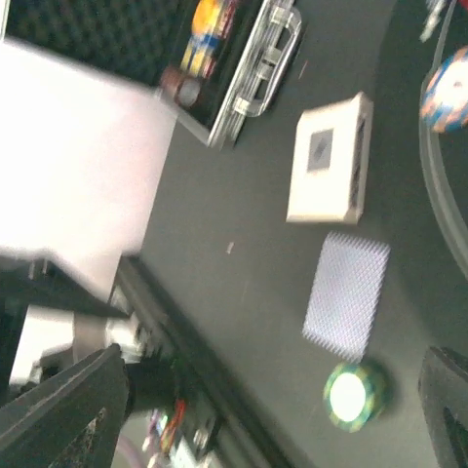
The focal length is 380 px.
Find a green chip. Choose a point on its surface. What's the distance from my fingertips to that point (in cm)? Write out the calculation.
Where the fingertips would meet: at (273, 368), depth ≈ 9.6 cm
Green chip: at (354, 395), depth ≈ 25.6 cm
Ahead = object depth − fingertip depth = 25.6 − 9.6 = 16.0 cm
Right of the fingertips ≈ 5.9 cm
Down from the fingertips ≈ 7.4 cm
Total distance = √(ahead² + right² + down²) = √(16.0² + 5.9² + 7.4²) = 18.6 cm
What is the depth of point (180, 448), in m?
0.449
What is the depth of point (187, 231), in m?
0.522
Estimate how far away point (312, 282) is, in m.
0.327
